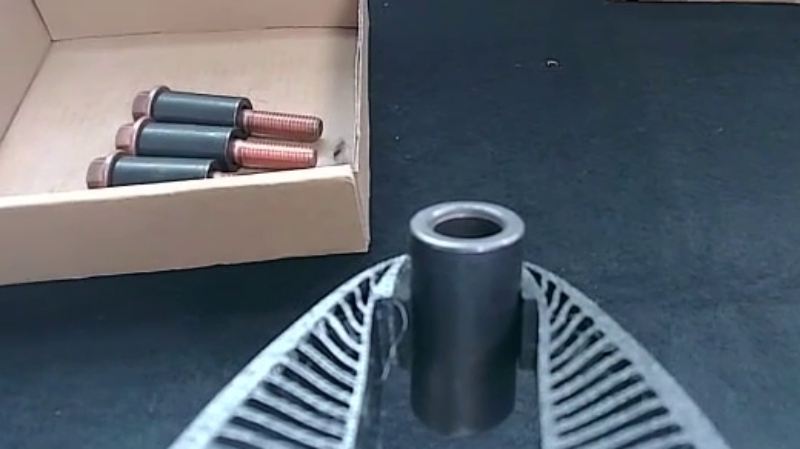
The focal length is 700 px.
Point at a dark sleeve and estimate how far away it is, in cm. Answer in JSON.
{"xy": [463, 329], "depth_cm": 11.8}
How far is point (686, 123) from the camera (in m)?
0.32
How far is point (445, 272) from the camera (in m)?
0.12
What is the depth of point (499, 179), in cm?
29.5
